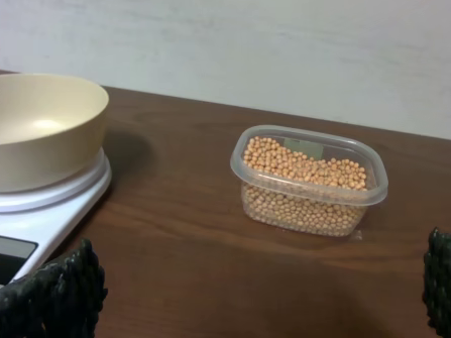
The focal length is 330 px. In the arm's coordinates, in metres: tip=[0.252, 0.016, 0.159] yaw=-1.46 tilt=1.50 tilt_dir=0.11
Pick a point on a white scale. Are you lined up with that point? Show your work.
White scale: pixel (2, 230)
Where the gripper would land if lowered straight down: below the picture
Offset right in the picture ≈ -0.205 m
Offset up in the picture ≈ 0.145 m
Picture right, in the arm's axes = (cos(yaw), sin(yaw)) = (cos(-1.46), sin(-1.46)) = (0.111, -0.994)
Picture up, in the arm's axes = (-sin(yaw), cos(yaw)) = (0.994, 0.111)
Move = offset right × picture right + offset up × picture up = -0.205 × (0.111, -0.994) + 0.145 × (0.994, 0.111) = (0.121, 0.220) m
Target = tip + move = (0.252, 0.016) + (0.121, 0.220) = (0.373, 0.236) m
Distance to move = √(0.121² + 0.220²) = 0.251 m
Lined up (within 0.02 m)? 0.251 ≥ 0.02, so no
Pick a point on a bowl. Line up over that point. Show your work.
Bowl: pixel (20, 121)
Where the gripper would land if lowered straight down: below the picture
Offset right in the picture ≈ -0.263 m
Offset up in the picture ≈ 0.274 m
Picture right, in the arm's axes = (cos(yaw), sin(yaw)) = (cos(-1.46), sin(-1.46)) = (0.111, -0.994)
Picture up, in the arm's axes = (-sin(yaw), cos(yaw)) = (0.994, 0.111)
Move = offset right × picture right + offset up × picture up = -0.263 × (0.111, -0.994) + 0.274 × (0.994, 0.111) = (0.243, 0.292) m
Target = tip + move = (0.252, 0.016) + (0.243, 0.292) = (0.495, 0.308) m
Distance to move = √(0.243² + 0.292²) = 0.380 m
Lined up before moving (within 0.02 m)? 0.380 ≥ 0.02, so no
